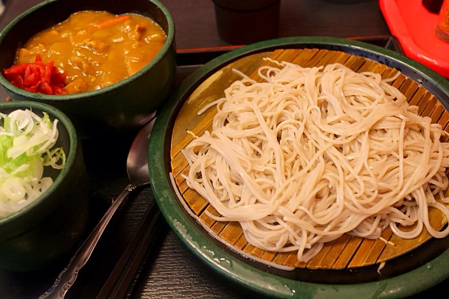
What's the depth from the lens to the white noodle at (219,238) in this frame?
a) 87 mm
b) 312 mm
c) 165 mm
b)
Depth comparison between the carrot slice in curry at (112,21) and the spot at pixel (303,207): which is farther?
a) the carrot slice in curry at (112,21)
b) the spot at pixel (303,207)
a)
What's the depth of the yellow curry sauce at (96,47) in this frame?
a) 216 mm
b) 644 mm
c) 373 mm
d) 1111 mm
c)
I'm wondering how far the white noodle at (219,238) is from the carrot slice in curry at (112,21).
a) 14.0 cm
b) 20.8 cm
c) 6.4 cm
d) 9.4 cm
b)
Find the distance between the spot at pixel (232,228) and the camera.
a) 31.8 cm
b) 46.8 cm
a)
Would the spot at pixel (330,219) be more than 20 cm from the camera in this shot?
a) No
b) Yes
b)
